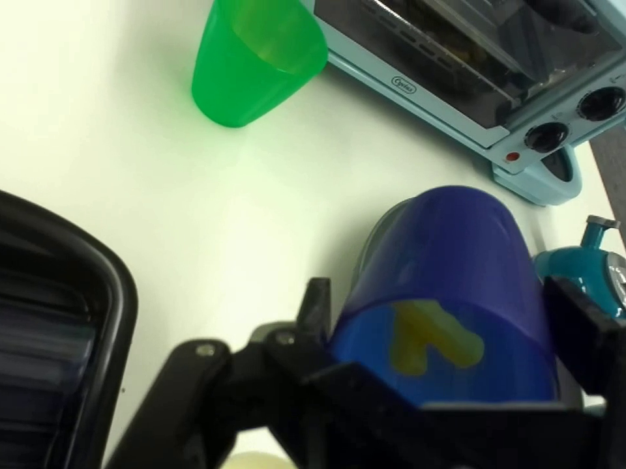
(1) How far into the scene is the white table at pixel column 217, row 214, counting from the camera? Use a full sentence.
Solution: The white table at pixel column 217, row 214 has a depth from the camera of 31.4 cm.
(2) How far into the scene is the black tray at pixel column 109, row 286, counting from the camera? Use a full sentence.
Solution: The black tray at pixel column 109, row 286 has a depth from the camera of 24.4 cm.
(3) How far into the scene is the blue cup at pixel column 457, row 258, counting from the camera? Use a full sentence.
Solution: The blue cup at pixel column 457, row 258 has a depth from the camera of 14.3 cm.
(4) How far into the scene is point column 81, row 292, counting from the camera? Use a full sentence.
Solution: Point column 81, row 292 has a depth from the camera of 24.9 cm.
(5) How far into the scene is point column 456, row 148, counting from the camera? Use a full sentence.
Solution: Point column 456, row 148 has a depth from the camera of 53.2 cm.
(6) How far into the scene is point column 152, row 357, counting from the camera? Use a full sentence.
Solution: Point column 152, row 357 has a depth from the camera of 25.7 cm.
